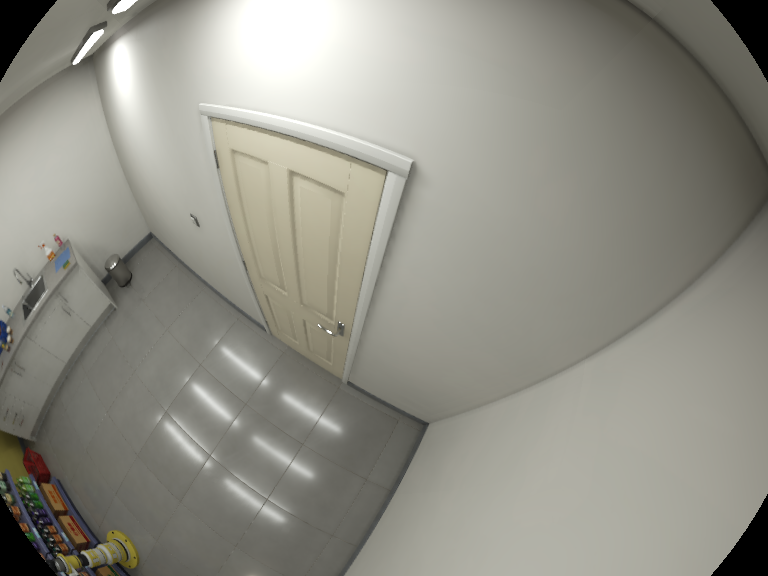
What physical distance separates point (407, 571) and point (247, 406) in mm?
1772

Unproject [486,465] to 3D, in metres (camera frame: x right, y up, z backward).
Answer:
(0.450, -0.779, -0.908)

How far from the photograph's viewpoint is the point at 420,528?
3.159 feet

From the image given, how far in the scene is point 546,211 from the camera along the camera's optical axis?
0.488m

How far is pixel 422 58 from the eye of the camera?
14.76 inches

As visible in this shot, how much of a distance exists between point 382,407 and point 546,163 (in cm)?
219.2

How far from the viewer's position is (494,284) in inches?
27.91

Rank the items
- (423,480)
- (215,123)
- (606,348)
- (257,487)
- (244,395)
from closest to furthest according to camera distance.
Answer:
(606,348) → (215,123) → (423,480) → (257,487) → (244,395)

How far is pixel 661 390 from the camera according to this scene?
33.5cm

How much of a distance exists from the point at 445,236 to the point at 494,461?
0.946 metres

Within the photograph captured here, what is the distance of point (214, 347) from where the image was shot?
6.893 feet

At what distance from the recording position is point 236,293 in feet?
6.552

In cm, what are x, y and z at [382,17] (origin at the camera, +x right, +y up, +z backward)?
(-0.3, 54.6, -32.7)

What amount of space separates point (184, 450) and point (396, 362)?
2056 mm

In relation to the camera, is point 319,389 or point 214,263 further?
point 319,389

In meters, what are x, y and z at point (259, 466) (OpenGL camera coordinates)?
(-1.016, -1.456, -1.627)

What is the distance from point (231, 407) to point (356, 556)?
1.632 m

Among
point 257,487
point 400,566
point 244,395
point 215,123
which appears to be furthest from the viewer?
point 244,395

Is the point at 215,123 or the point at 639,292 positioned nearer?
the point at 639,292

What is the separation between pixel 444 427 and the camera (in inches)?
65.63

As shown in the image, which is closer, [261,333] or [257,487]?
[257,487]

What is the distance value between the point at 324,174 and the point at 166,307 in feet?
8.816

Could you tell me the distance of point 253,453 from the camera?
1677 mm
